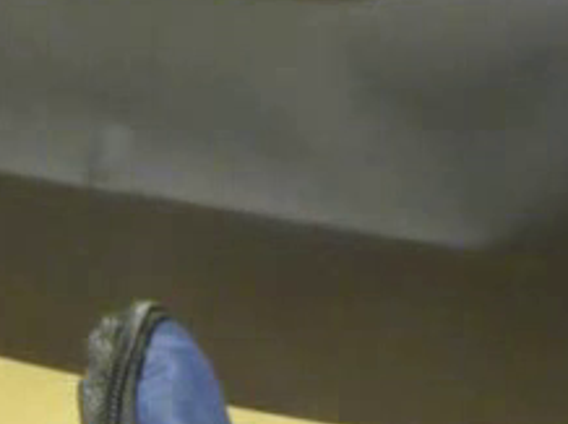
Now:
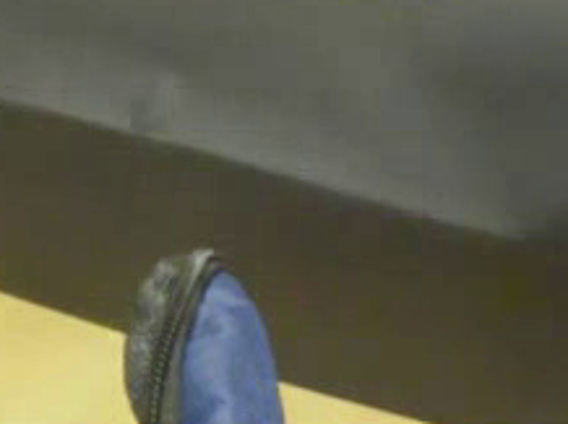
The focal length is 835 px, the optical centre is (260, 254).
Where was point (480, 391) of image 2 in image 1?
[469, 403]
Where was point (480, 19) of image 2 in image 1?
[417, 27]
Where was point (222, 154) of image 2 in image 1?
[178, 194]
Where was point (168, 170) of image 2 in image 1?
[127, 215]
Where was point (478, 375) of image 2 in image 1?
[468, 387]
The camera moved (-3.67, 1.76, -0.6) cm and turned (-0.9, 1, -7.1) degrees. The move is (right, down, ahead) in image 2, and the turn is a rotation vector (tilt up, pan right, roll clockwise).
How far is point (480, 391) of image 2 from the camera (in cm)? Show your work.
In image 1: (469, 403)
Lens distortion: too large to triangulate
Depth ≈ 64.4 cm
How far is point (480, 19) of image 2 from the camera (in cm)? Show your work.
In image 1: (417, 27)
Lens distortion: too large to triangulate
Depth ≈ 55.7 cm
